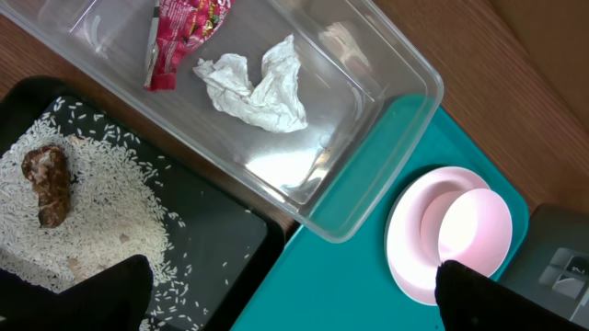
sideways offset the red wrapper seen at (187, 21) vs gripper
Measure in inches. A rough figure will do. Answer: left: 4 inches
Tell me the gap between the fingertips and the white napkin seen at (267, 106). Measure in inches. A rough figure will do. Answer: 9 inches
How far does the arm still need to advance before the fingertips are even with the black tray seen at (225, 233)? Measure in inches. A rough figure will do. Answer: 8 inches
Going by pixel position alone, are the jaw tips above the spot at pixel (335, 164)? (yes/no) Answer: no
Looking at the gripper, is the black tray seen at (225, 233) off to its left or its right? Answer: left
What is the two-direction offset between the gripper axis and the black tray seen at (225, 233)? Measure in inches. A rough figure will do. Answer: left: 3 inches / down: 5 inches
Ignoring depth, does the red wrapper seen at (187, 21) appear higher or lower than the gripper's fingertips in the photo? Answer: higher
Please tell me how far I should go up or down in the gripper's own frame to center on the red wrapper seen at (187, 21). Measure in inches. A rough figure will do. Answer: up: 3 inches
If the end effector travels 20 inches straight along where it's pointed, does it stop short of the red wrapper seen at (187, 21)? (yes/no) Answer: no
